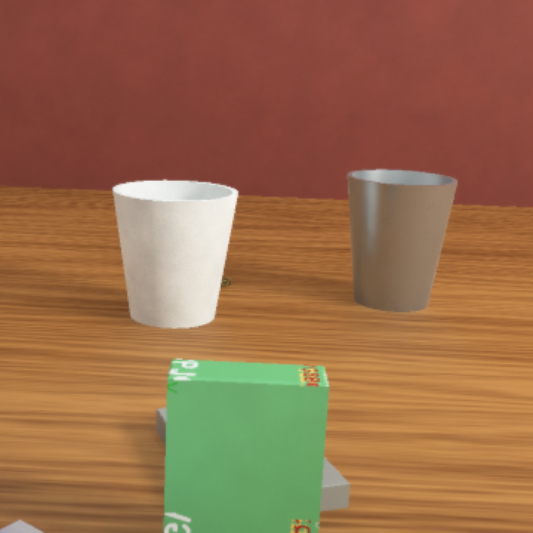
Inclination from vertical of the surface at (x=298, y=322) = 90 degrees
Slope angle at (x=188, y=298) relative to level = 82 degrees
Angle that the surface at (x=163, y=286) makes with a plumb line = 8 degrees
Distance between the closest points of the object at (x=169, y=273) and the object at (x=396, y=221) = 8 centimeters
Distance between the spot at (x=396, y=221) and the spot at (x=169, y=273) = 15 centimeters
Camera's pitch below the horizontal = 14 degrees
